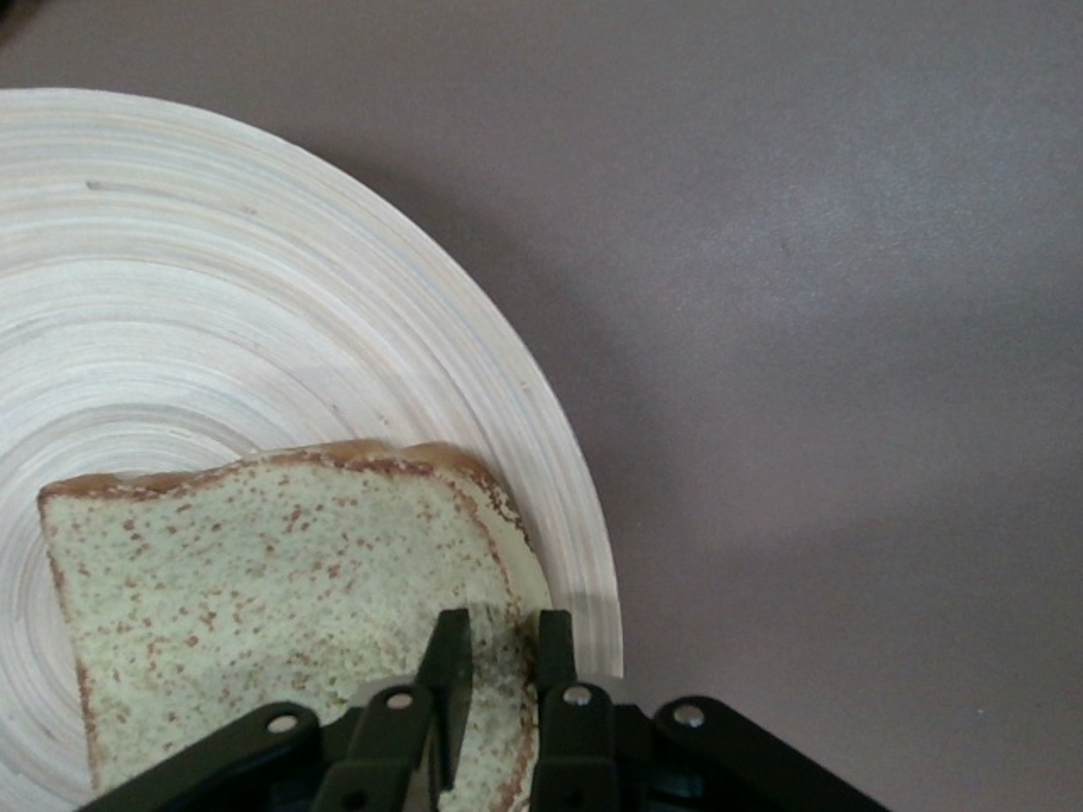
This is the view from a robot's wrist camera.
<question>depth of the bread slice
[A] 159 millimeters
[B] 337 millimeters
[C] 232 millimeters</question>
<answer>[A] 159 millimeters</answer>
